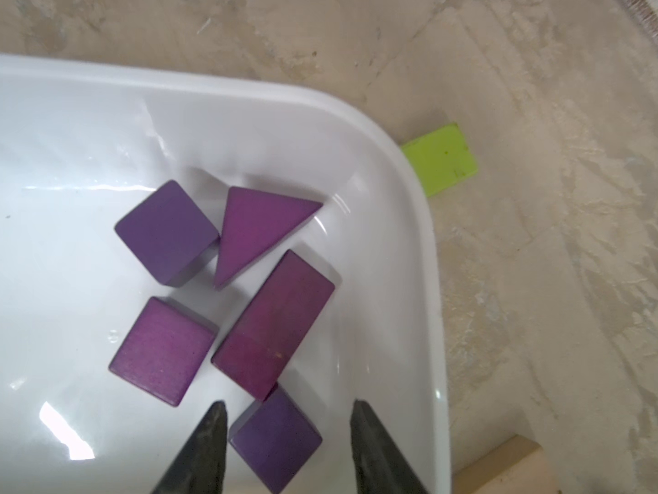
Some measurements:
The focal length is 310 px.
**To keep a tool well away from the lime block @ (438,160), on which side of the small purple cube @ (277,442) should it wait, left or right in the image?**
left

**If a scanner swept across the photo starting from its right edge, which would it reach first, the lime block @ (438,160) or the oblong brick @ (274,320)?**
the lime block

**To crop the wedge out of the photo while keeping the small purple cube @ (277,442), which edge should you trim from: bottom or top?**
top

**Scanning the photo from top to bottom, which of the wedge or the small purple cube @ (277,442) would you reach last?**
the small purple cube

